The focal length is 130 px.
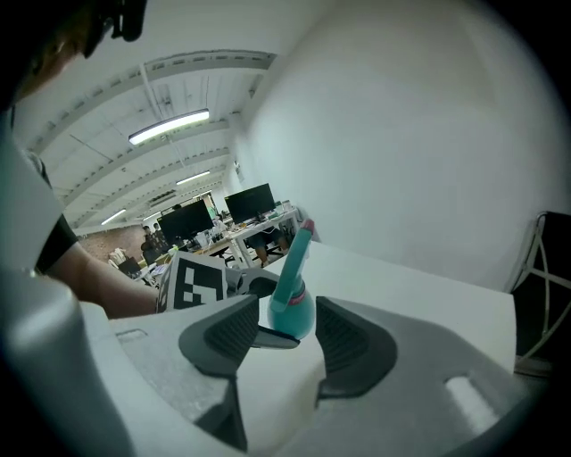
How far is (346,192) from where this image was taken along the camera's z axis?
1.166 m

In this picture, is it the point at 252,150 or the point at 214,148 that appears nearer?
the point at 252,150

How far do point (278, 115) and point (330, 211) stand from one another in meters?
1.341

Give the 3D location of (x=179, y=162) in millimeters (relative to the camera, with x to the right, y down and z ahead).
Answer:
(-3125, -1946, 3025)

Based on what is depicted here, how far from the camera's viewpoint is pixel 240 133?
2211mm

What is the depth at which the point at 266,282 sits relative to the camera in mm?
221

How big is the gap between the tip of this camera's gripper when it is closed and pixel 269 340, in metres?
0.100

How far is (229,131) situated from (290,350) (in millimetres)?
3420

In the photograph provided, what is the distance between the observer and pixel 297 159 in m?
1.483

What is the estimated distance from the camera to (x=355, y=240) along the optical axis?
131.3cm

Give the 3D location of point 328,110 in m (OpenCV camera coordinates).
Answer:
(0.344, -1.013, 0.885)

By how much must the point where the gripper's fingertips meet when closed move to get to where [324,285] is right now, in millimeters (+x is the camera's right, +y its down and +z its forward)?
(122, 122, 294)

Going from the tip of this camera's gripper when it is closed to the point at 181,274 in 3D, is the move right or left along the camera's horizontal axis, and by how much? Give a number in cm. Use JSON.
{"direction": "left", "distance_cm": 9.3}

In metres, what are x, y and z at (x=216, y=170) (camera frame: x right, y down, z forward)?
(-2.655, -2.199, 4.407)

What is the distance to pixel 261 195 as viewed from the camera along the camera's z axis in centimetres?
170.1

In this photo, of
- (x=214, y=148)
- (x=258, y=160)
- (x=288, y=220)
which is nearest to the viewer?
(x=288, y=220)

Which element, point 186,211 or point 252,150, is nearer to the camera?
point 186,211

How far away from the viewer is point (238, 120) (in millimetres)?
2126

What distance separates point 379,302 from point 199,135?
3.453m

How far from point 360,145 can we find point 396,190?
425mm

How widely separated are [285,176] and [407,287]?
1835 mm

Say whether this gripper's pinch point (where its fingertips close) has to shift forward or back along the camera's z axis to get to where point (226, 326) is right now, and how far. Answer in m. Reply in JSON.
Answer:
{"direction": "back", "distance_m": 0.042}

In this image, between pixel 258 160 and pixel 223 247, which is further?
pixel 258 160

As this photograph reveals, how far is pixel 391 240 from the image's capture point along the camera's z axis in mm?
970

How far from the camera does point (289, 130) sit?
4.458ft

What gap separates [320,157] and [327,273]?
117.8cm

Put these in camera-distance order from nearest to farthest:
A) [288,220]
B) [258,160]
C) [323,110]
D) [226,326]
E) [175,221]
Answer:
1. [226,326]
2. [323,110]
3. [175,221]
4. [288,220]
5. [258,160]
